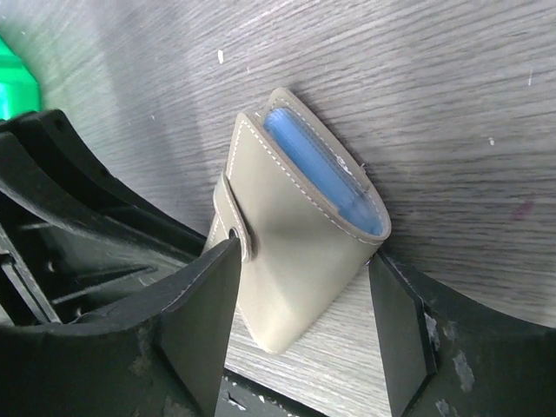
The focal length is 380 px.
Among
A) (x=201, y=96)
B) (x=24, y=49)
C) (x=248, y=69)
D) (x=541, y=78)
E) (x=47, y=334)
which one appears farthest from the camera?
(x=24, y=49)

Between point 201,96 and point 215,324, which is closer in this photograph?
point 215,324

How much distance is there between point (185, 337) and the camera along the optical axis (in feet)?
0.293

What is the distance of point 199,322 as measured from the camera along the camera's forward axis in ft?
0.325

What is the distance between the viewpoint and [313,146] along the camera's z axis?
0.467 ft

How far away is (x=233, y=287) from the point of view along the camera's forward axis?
0.466 ft

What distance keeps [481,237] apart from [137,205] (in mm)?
167

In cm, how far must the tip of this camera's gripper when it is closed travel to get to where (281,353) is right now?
7.2

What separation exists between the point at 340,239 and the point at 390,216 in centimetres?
2.6

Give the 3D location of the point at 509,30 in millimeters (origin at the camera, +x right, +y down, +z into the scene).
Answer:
(66, -50, 101)

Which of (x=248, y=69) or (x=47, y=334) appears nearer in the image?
(x=47, y=334)

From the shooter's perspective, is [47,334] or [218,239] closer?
[47,334]

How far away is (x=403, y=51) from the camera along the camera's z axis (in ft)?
0.405

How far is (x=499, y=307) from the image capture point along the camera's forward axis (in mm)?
120

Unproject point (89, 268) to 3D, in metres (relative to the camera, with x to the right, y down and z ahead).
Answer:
(-0.088, 0.028, 0.183)

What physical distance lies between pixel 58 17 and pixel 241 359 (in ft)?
0.992

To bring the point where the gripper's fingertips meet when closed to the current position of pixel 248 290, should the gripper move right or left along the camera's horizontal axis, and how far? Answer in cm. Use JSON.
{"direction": "left", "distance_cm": 2.3}

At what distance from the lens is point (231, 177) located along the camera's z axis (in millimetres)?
164

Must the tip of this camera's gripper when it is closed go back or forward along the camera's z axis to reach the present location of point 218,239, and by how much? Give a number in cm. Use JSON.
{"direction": "forward", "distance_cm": 3.6}

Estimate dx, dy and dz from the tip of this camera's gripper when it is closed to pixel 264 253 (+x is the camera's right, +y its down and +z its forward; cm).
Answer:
(-1.5, 0.2, 1.2)

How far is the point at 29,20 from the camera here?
0.363 metres

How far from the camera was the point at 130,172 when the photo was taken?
0.952ft

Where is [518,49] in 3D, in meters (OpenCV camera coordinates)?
(0.068, -0.045, 0.100)

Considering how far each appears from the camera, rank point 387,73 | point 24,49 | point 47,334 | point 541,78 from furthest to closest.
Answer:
point 24,49, point 387,73, point 541,78, point 47,334

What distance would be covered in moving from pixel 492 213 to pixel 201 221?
16.8 cm

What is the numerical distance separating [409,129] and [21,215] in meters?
0.163

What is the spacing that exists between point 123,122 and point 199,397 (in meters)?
0.229
